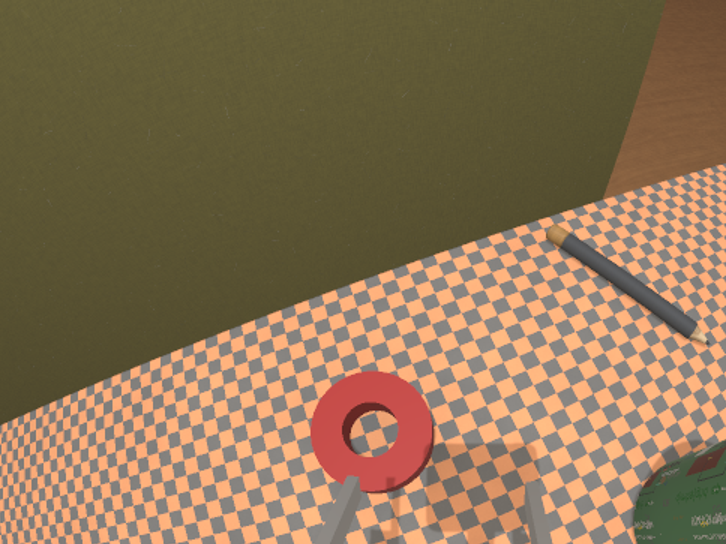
### Is it pixel column 93, row 167 or the marker at column 626, row 283 that's farther from the camera?
pixel column 93, row 167

### What's the camera depth reading for pixel column 141, row 209?
around 20.6 inches

### how far away is pixel column 447, row 138 from the camera in this shot
around 22.6 inches

### How far off is pixel column 311, row 454 from whoever took this picture?
around 9.6 inches

### Pixel column 623, row 6 — depth?
around 16.8 inches

### Depth check: which is nearer the camera, pixel column 696, row 313 or pixel column 701, row 86?
pixel column 696, row 313

### Measure how far the marker at column 626, row 283 and pixel column 696, row 313 are from each other.
around 2.5 inches

